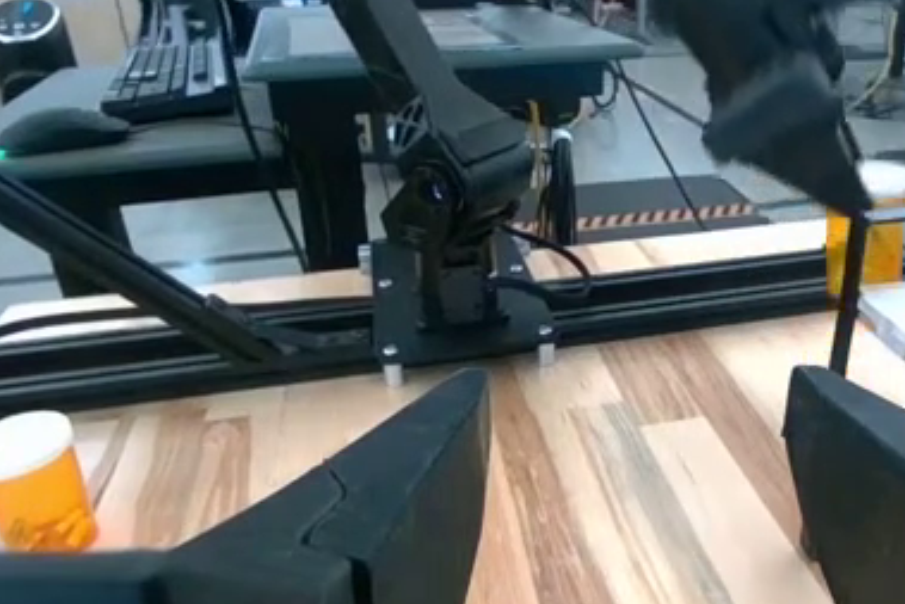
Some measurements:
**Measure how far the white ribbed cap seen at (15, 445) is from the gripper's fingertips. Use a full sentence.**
Measured at the fingertips, my distance to the white ribbed cap seen at (15, 445) is 38.9 cm.

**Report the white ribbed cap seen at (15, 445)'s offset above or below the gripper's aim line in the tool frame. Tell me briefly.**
It's 15.5 cm down in the gripper's frame.

